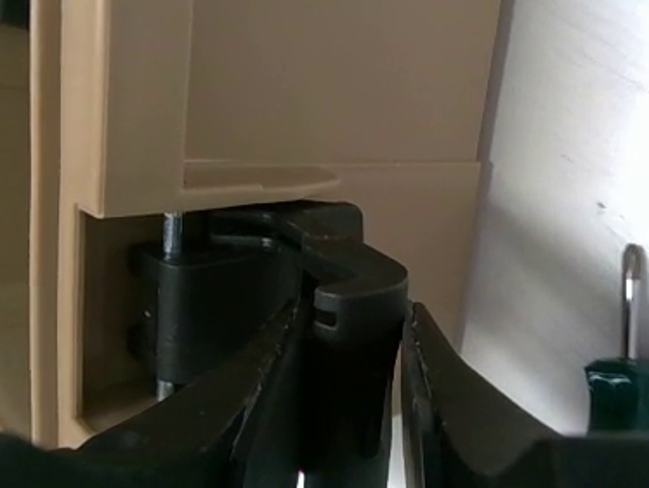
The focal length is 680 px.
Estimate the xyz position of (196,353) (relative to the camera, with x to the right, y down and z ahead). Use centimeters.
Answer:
(-2.7, 2.3, 14.7)

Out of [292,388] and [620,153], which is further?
[620,153]

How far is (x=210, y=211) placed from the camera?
15.5 centimetres

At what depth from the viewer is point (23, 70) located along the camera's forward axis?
1.112 feet

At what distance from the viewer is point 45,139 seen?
14.1cm

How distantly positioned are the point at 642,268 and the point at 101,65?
180 mm

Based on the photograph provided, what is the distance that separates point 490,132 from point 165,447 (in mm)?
215

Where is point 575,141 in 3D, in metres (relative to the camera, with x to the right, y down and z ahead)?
(0.089, -0.036, 0.235)

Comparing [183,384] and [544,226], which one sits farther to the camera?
[544,226]

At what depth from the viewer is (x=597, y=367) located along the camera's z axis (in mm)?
217

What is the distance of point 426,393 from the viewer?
3.74 inches

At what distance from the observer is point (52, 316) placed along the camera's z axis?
152mm

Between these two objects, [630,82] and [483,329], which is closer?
[630,82]

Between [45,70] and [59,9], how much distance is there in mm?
12

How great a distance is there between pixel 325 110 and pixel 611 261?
117mm

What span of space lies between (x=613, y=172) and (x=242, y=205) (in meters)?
0.137

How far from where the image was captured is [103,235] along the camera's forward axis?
0.147 metres

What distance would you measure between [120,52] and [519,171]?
171 mm

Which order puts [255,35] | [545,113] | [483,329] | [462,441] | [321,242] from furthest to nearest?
[483,329], [545,113], [255,35], [321,242], [462,441]

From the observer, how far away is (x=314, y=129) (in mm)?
182

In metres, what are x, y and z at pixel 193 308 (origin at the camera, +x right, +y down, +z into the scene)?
(-0.027, 0.013, 0.145)

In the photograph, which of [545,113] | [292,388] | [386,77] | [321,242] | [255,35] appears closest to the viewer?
[292,388]

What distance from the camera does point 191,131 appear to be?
0.508 ft
